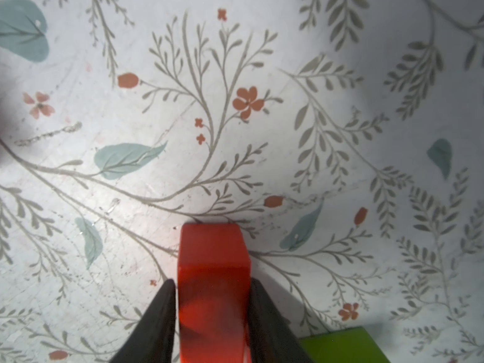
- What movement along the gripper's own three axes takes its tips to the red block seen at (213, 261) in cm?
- Left 0.1 cm, up 2.3 cm, back 0.4 cm.
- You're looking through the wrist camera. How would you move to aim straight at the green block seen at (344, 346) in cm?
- Right 8.0 cm, down 5.9 cm.
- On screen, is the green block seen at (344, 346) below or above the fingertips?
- Below.
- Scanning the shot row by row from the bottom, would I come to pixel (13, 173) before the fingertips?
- No.
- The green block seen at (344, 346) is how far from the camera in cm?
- 12.9 cm.
